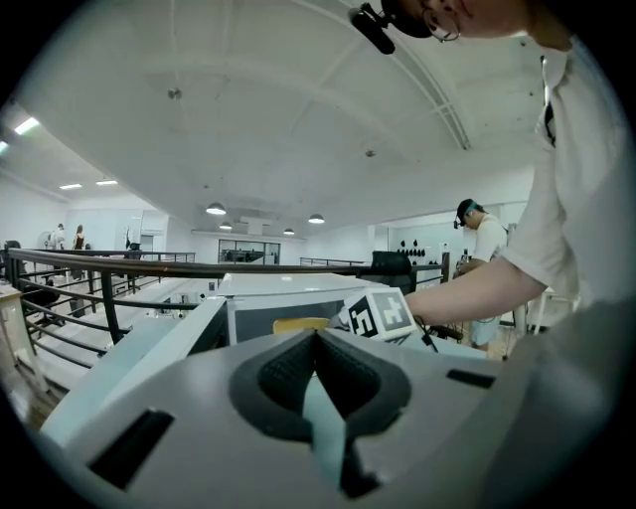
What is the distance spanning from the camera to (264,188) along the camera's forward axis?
4.802 m

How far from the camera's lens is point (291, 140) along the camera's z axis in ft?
9.348

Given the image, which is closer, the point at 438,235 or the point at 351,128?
the point at 351,128

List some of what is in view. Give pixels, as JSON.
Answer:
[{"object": "container", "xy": [300, 325]}]

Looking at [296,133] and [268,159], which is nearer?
[296,133]

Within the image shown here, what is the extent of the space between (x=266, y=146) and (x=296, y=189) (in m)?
2.077

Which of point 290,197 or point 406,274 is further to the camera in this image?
point 290,197

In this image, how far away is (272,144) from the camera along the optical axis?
9.597 ft

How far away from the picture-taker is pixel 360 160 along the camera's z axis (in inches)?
135.97

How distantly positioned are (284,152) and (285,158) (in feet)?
0.719

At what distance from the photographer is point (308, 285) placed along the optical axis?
1.263ft

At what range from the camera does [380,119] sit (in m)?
2.125

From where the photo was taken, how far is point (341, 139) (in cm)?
279.6

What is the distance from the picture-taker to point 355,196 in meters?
4.975

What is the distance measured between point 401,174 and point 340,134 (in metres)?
1.996

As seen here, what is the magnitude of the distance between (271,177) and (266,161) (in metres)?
0.732

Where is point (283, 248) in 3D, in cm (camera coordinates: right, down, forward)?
(-167.9, -31.0, 716.5)

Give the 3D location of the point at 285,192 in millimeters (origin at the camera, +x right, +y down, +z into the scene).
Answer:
(-1186, -2265, 5171)
